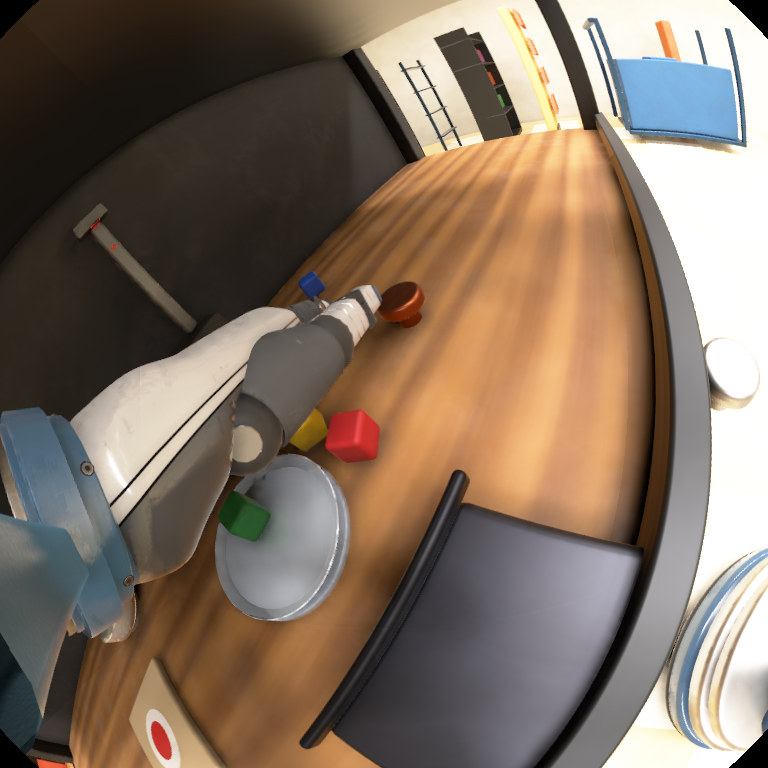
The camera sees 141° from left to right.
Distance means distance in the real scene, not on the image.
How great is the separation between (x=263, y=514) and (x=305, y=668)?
0.348 ft

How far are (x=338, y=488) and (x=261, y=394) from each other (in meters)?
0.109

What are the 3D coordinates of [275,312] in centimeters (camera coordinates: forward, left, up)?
(14.6, 5.4, 3.6)

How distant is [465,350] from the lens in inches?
8.29

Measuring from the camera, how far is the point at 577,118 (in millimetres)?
3102

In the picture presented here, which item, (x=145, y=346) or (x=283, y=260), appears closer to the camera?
(x=145, y=346)

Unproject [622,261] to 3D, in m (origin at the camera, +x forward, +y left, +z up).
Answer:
(0.183, -0.190, 0.097)

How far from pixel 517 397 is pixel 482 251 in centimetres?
17.2

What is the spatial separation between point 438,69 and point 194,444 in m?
6.763

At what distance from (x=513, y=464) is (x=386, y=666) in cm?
11.6

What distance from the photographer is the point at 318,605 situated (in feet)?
0.479

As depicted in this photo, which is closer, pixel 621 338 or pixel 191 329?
pixel 621 338

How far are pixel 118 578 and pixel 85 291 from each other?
394 millimetres

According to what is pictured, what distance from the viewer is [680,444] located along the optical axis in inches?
3.15

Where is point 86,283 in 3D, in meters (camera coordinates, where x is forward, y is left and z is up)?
(0.242, 0.364, 0.123)

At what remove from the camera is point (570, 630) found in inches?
2.91

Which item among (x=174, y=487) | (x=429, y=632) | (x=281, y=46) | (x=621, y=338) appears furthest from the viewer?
(x=281, y=46)

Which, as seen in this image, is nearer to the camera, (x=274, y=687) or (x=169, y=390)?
(x=169, y=390)

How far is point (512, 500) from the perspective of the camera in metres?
0.138

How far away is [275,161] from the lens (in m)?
0.412

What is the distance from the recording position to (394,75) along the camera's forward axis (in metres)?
3.897

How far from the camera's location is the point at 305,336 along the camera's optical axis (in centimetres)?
12.9

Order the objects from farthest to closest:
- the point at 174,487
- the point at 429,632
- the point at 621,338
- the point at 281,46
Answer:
the point at 281,46 > the point at 621,338 > the point at 429,632 > the point at 174,487
